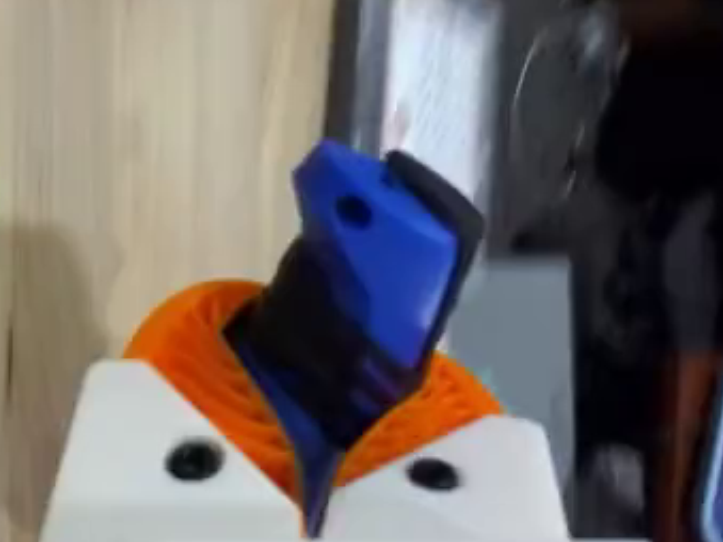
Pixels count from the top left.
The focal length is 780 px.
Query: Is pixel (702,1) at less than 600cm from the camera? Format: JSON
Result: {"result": true}
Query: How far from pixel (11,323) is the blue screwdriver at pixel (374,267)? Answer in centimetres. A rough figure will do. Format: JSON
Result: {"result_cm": 19}
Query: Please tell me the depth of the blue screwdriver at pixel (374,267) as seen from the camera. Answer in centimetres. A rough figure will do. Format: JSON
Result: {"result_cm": 17}
